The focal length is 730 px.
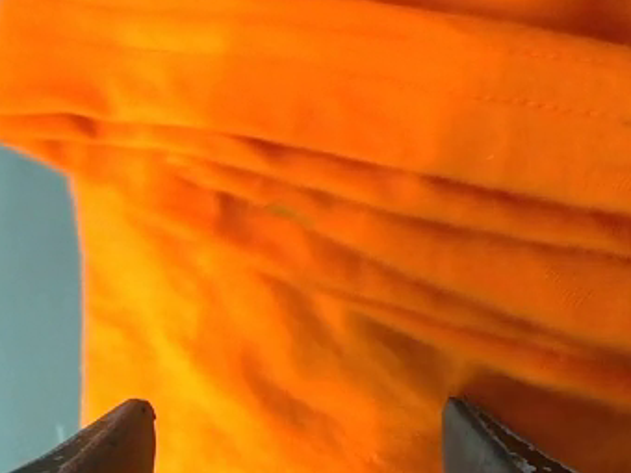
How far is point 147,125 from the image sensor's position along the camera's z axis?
14.1 cm

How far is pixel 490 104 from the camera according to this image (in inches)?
4.28

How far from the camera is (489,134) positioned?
10.9 centimetres

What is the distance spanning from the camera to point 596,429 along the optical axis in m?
0.122

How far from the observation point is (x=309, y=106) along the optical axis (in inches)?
4.86

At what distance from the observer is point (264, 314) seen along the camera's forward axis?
0.498 feet

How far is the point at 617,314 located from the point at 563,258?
1.1cm

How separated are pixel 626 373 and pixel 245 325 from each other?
0.077 m

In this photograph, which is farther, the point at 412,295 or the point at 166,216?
the point at 166,216

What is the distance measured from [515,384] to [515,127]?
0.047 meters

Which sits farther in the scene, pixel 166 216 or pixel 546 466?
pixel 166 216

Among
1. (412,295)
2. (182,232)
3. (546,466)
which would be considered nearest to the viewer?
(546,466)

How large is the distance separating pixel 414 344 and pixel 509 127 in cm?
4.6

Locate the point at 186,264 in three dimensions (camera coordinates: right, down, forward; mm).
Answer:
(-28, 6, 161)

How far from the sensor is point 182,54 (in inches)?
5.33

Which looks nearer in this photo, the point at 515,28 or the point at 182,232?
the point at 515,28

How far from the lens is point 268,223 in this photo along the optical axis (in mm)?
139

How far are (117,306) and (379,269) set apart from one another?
81 mm

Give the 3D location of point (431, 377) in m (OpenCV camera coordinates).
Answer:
(0.022, 0.027, 0.136)

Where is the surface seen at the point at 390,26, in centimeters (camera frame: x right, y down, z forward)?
(1.2, -3.2, 11.5)

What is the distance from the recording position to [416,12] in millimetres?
116

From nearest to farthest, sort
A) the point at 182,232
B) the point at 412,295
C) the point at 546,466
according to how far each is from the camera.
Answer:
1. the point at 546,466
2. the point at 412,295
3. the point at 182,232
